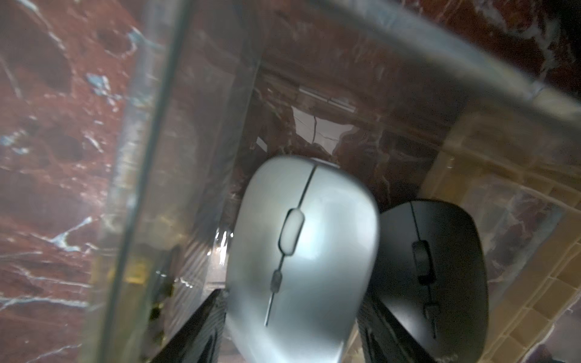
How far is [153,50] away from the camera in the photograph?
0.07 meters

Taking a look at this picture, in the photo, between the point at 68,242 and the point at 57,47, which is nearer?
the point at 57,47

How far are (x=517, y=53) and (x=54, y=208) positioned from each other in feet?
0.69

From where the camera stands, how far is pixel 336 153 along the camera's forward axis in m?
0.09

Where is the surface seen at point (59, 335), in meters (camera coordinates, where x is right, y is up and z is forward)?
(-0.118, -0.074, 0.103)

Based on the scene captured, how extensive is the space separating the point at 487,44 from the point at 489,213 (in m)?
0.09

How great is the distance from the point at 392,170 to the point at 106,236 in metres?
0.14

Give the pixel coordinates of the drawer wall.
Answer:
(147, 156)

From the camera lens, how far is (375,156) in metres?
0.10

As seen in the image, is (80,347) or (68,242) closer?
(68,242)

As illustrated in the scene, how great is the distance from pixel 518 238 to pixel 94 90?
9.63 inches

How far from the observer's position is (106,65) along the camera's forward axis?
6.9cm

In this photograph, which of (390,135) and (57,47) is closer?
(57,47)

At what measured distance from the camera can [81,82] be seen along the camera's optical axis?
70 mm

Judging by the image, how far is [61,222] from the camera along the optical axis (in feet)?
0.28

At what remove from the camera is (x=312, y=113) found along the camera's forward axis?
0.282 feet

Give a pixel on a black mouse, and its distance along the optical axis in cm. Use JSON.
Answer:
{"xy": [440, 267], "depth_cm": 9.6}

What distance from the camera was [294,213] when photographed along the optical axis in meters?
0.08

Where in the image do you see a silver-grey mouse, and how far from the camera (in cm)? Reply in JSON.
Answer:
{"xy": [302, 245], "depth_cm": 7.7}

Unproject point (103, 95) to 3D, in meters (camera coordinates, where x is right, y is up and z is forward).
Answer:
(-0.066, 0.028, 0.072)
